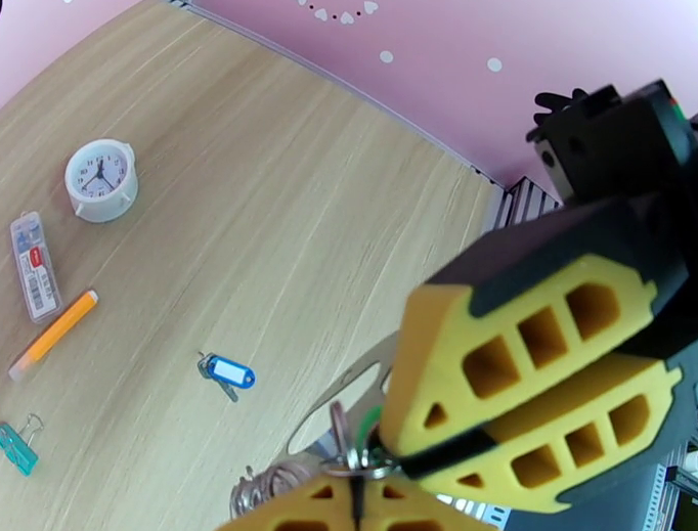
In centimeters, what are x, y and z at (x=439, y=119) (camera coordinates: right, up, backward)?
(15.2, 24.6, -68.2)

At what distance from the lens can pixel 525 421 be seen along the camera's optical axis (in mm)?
76

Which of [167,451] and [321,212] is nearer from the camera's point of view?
[167,451]

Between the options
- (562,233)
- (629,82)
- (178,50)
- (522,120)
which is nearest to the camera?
(562,233)

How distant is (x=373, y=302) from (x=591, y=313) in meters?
0.417

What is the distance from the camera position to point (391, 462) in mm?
84

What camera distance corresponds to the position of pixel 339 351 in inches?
17.68

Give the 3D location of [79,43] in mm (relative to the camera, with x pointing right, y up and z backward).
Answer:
(-435, 358, -503)

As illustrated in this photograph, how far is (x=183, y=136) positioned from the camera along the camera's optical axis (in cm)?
49.3

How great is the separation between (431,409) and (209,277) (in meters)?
0.391

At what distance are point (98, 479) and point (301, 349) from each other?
25.6 cm

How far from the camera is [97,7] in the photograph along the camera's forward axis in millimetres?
493

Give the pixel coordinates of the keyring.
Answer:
[340,412]

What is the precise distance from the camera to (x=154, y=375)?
1.231 feet

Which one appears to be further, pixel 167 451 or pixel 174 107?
pixel 174 107

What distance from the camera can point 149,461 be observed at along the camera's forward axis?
0.340 m

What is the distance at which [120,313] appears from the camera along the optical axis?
38.6 cm

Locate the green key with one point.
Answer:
[374,421]

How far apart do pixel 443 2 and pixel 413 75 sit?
0.143 m
